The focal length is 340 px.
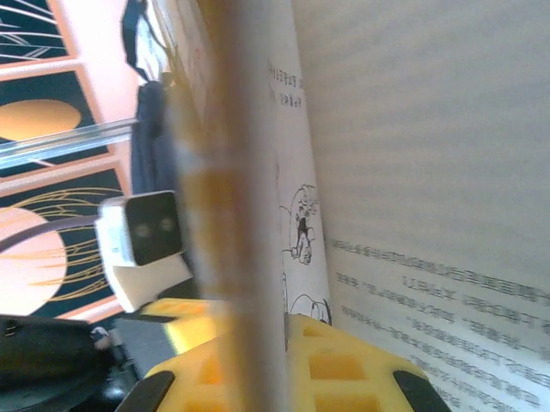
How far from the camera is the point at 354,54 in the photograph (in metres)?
0.134

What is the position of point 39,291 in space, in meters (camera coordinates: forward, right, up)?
(0.759, -0.530, -0.185)

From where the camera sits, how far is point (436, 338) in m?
0.145

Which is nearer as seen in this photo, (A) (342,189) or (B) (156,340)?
(B) (156,340)

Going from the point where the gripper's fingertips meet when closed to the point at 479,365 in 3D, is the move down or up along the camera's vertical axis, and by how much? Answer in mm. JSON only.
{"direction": "down", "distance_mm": 25}

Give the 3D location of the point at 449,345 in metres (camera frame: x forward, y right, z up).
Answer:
(0.139, 0.072, -0.056)

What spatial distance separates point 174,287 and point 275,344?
0.495 ft

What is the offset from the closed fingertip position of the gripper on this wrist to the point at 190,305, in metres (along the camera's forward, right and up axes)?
(0.068, -0.042, -0.011)

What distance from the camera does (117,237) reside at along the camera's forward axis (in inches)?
7.61

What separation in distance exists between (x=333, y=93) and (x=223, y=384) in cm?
13.1

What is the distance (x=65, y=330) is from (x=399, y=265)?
21.6 cm

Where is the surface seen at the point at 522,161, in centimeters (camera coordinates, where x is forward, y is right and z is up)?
(9.1, 6.7, 1.3)

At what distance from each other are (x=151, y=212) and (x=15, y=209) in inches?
31.02

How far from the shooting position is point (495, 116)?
0.093 meters

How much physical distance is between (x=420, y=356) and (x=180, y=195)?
0.552ft

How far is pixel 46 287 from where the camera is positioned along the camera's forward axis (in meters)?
0.764

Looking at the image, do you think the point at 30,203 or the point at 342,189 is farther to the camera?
the point at 30,203

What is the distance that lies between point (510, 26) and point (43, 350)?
27.2 cm

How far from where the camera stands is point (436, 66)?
0.342 ft

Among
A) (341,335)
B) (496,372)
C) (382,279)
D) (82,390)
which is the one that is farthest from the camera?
(82,390)

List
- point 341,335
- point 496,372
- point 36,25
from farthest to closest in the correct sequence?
point 36,25, point 496,372, point 341,335

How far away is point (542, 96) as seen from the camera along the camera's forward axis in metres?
0.082

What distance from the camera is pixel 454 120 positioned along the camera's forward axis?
0.105 metres

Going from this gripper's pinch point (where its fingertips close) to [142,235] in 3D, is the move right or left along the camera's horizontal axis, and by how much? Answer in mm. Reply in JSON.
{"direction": "left", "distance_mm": 80}

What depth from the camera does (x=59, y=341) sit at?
0.216m

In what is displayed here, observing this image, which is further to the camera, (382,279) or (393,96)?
(382,279)

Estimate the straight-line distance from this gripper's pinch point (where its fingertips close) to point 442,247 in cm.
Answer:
7.2
